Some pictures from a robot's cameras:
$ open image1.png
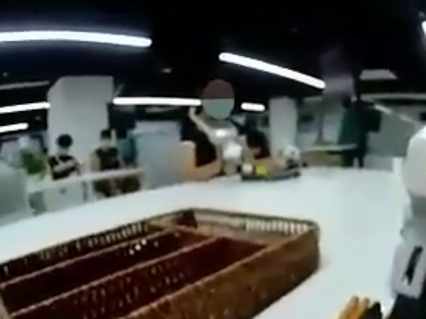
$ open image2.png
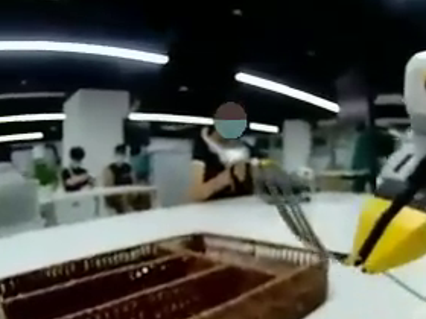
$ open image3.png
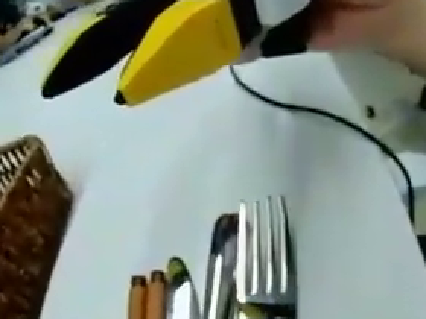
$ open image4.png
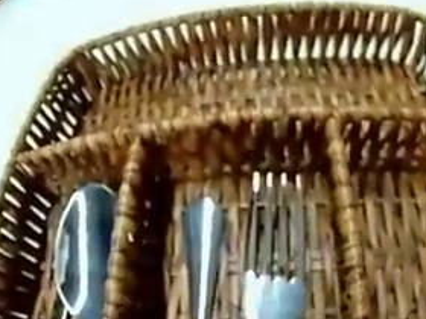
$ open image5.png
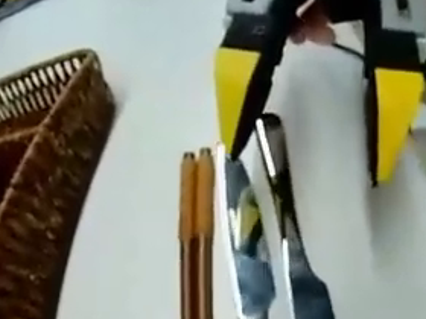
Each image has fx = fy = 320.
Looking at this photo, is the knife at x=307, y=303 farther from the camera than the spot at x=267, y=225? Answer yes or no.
No
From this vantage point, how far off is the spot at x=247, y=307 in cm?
12.9 centimeters
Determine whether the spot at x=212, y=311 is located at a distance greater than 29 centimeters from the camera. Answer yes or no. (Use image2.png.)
No
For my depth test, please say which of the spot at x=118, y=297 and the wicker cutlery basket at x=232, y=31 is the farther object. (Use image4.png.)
The wicker cutlery basket at x=232, y=31
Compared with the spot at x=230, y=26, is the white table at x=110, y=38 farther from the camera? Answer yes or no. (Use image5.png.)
Yes
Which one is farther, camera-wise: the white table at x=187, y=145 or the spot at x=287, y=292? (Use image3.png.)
The white table at x=187, y=145
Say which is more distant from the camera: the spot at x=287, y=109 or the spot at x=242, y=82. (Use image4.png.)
The spot at x=242, y=82
